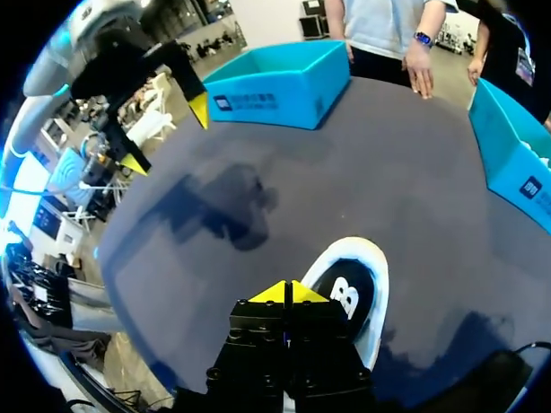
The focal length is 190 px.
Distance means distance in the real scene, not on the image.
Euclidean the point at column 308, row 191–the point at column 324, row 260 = 0.168 m
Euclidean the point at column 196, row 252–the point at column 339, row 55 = 0.569 m
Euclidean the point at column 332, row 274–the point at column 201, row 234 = 0.261 m
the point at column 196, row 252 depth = 0.318 m
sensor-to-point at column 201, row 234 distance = 0.335 m
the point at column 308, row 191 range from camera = 0.311 m
